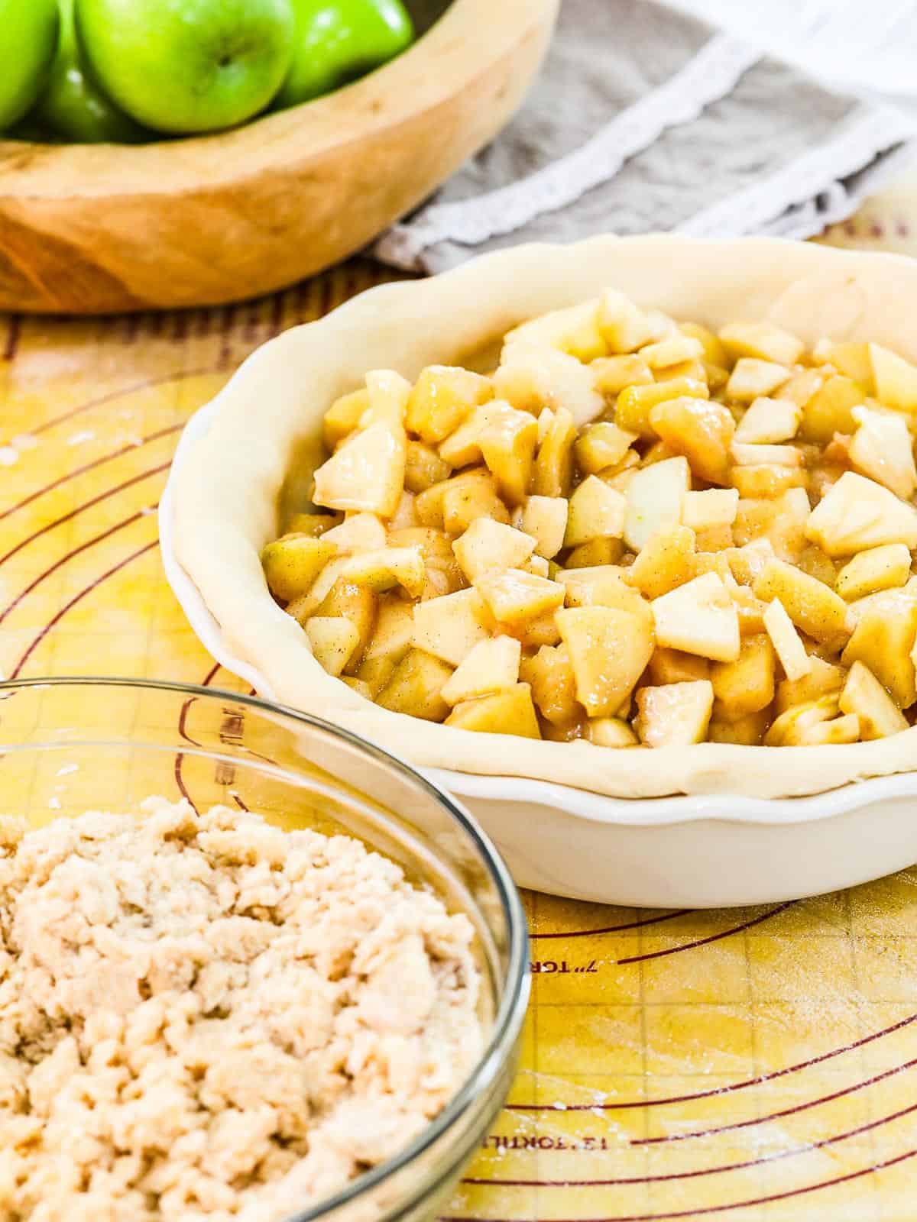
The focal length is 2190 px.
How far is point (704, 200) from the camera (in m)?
0.839
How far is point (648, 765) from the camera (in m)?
0.569
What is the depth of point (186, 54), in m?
0.733
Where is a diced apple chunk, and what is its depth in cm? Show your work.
Location: (604, 655)
Endpoints: (598, 606), (611, 716)
Span in pixels = sqrt((611 - 598)^2 + (716 - 606)^2) = 111 px
True span: about 3.0 cm
Depth = focal length * true span / span in pixels = 2190 * 3.0 / 111 = 59.2 cm
